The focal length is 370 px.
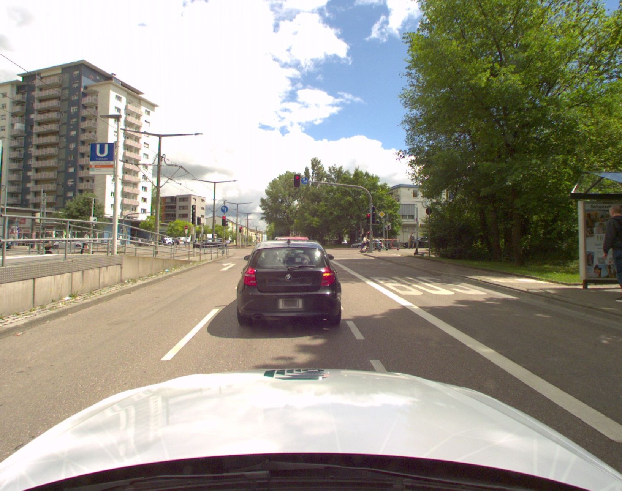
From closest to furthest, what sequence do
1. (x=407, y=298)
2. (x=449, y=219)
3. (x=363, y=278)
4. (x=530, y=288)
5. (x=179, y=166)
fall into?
1. (x=407, y=298)
2. (x=530, y=288)
3. (x=363, y=278)
4. (x=449, y=219)
5. (x=179, y=166)

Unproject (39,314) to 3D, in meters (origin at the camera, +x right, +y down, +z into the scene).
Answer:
(-4.79, 1.21, 6.27)

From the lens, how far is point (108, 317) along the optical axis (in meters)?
6.69

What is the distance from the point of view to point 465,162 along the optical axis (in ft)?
49.0

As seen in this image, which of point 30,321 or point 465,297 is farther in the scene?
point 465,297

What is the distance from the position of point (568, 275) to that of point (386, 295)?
7.12 meters

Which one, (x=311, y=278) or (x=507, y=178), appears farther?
(x=507, y=178)

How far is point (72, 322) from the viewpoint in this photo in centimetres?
629

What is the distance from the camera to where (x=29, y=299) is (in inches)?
261

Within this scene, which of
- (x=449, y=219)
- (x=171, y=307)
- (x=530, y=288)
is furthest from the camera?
(x=449, y=219)

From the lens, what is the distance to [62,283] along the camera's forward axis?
761 cm

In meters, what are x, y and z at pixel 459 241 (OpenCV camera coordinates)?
(7.96, -0.27, 20.53)

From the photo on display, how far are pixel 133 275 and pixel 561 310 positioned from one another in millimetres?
11049

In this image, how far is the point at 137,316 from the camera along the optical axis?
6704 mm

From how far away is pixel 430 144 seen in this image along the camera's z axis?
18442 mm

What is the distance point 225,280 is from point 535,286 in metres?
8.84

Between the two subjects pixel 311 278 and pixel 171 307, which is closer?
pixel 311 278

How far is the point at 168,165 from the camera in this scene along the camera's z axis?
28.6 meters

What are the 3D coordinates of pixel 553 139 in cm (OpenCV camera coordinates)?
(901, -393, 1419)

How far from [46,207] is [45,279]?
4.10 m

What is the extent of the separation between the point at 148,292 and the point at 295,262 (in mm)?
5647

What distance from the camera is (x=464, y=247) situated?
67.2 feet

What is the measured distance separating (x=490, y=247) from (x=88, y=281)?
65.0 ft
